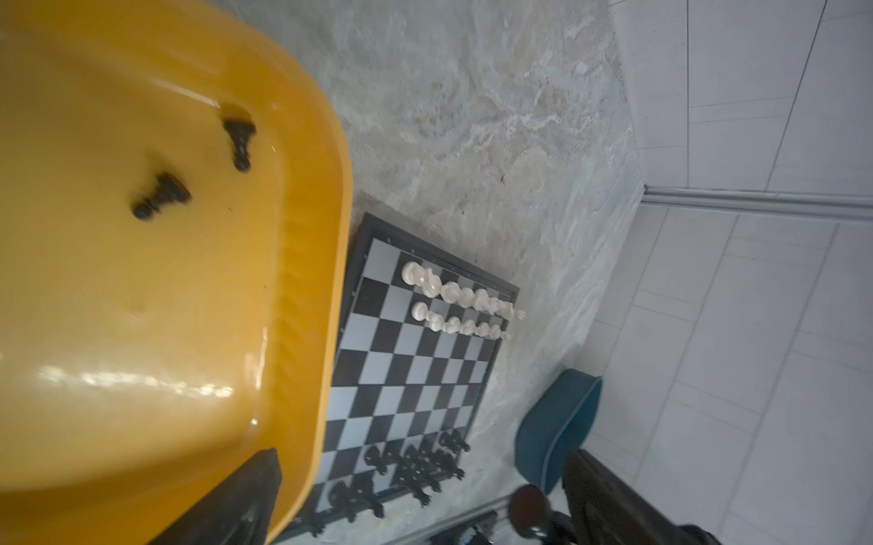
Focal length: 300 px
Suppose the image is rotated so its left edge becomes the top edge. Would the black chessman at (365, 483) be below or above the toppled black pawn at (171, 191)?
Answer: below
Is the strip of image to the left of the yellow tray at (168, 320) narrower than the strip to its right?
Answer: yes
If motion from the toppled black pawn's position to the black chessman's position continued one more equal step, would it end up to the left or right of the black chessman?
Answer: right
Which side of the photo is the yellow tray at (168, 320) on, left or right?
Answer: left
